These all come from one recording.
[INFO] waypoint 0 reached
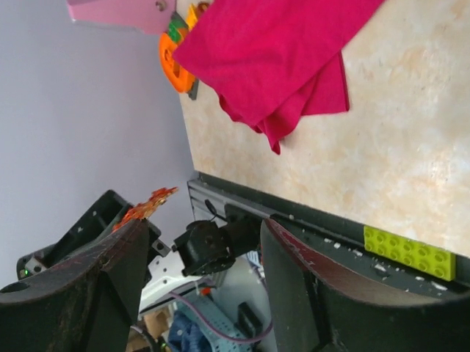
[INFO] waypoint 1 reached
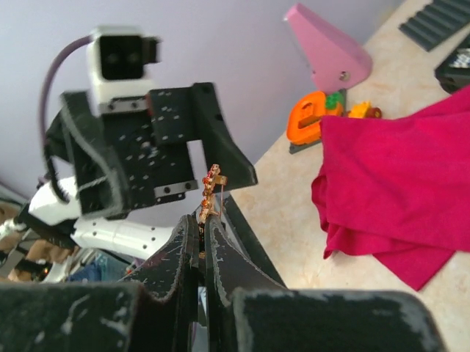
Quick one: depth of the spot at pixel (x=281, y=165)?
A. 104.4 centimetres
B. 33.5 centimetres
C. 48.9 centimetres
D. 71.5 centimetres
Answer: D. 71.5 centimetres
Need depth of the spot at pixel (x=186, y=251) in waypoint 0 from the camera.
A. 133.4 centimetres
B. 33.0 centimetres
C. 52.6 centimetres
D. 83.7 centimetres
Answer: C. 52.6 centimetres
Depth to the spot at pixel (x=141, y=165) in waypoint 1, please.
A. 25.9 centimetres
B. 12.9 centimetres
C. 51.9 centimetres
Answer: A. 25.9 centimetres
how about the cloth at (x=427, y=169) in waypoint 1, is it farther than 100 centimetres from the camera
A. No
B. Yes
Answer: A. No
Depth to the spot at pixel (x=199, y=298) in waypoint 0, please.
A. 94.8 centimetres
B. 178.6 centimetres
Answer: A. 94.8 centimetres
